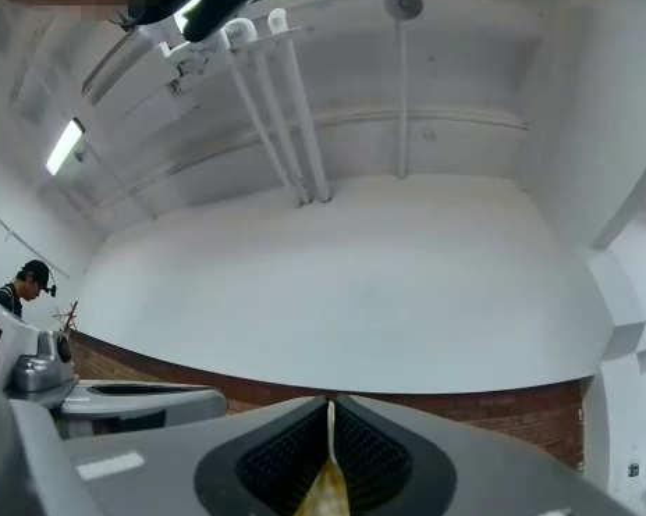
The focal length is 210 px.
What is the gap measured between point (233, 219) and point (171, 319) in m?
1.007

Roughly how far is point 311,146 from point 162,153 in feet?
5.565

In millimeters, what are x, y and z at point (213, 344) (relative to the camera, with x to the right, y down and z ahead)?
(-681, 510, 1146)

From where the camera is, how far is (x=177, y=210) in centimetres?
238.3

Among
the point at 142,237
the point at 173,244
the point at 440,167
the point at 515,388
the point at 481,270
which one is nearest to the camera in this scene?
the point at 515,388

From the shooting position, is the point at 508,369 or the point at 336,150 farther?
the point at 336,150

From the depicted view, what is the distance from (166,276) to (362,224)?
1734 mm

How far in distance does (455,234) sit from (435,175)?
2.331 feet

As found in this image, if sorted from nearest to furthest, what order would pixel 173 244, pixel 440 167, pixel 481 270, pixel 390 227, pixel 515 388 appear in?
pixel 515 388, pixel 481 270, pixel 390 227, pixel 440 167, pixel 173 244

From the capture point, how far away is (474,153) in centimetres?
146.2

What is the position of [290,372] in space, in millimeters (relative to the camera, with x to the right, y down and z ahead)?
(-172, 568, 952)

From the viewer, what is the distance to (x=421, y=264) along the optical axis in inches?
45.83

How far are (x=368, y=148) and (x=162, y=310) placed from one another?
210.2cm

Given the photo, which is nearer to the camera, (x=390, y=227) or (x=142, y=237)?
(x=390, y=227)

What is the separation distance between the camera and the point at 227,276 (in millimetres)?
1456

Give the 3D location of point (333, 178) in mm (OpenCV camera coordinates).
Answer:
(90, -730, 1911)

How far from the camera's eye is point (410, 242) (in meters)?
1.280

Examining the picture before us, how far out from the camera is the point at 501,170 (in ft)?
4.860

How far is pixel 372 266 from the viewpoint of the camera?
48.58 inches

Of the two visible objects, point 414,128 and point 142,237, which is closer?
point 414,128

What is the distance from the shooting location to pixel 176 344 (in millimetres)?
1205

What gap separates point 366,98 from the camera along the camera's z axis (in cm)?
142.8

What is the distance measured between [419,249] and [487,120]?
1.214m
